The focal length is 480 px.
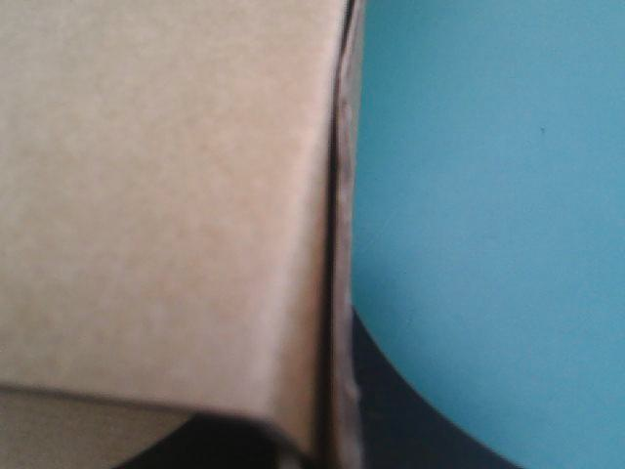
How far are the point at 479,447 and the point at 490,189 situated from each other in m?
0.212

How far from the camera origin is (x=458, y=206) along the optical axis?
0.258m

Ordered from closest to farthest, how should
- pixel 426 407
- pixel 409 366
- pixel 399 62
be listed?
pixel 426 407
pixel 409 366
pixel 399 62

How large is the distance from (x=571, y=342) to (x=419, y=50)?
18.0cm

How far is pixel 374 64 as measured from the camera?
0.971ft

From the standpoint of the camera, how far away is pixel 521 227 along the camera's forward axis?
0.249 meters

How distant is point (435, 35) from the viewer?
293 mm

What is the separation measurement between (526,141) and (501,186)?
2.9 centimetres

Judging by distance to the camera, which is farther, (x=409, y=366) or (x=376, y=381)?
(x=409, y=366)

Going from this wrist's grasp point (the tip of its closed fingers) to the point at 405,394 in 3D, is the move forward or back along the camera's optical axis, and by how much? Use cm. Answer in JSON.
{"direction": "back", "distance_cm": 4.1}

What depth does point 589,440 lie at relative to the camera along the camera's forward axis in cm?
21.5

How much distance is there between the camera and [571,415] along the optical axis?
8.63 inches

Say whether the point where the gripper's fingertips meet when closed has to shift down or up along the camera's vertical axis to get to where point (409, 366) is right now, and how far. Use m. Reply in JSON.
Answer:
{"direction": "down", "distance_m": 0.044}

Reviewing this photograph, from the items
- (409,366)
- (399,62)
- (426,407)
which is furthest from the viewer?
(399,62)

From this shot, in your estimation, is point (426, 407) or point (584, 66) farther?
point (584, 66)

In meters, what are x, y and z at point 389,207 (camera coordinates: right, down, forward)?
(0.043, -0.002, 0.266)

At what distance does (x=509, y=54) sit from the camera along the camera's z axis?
0.917ft

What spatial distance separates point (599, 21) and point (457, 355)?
203 mm

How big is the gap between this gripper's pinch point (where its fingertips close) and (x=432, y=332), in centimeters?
13.6

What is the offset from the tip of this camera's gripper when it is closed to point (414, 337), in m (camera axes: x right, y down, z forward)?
(0.050, 0.031, 0.120)

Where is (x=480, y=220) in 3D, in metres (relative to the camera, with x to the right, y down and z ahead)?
(0.089, 0.004, 0.254)

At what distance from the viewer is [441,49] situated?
0.289 meters

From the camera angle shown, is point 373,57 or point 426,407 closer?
point 426,407

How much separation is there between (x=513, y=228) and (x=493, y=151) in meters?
0.044

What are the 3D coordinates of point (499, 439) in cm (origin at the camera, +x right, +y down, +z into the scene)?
(8.6, 10.4, 22.2)

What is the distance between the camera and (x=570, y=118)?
0.855 ft

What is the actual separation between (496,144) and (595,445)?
15.0 cm
